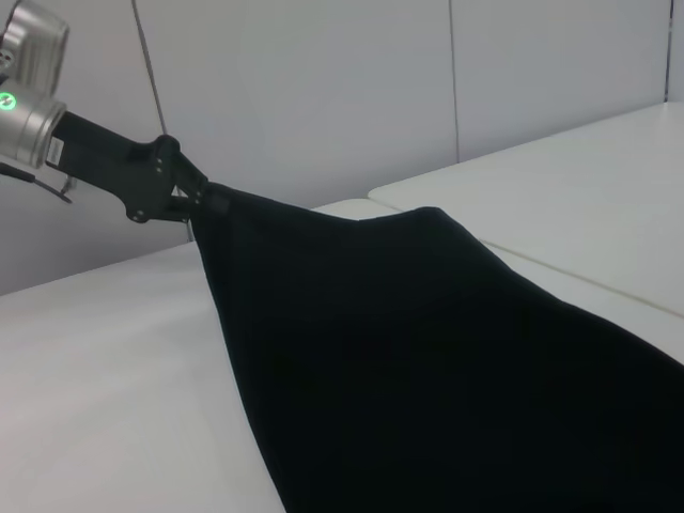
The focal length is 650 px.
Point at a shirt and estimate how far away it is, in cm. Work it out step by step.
Pixel: (428, 354)
Edge pixels: (227, 347), (654, 347)
Size in pixels = 654 - 227 = 427 px
Actual size: about 28.9 cm
Depth = focal length * actual size / size in pixels = 650 * 28.9 / 427 = 44.0 cm
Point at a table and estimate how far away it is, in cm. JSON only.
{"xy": [97, 354], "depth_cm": 51.0}
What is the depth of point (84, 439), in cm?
40.5
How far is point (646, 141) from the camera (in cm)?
87.2
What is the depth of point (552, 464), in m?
0.325
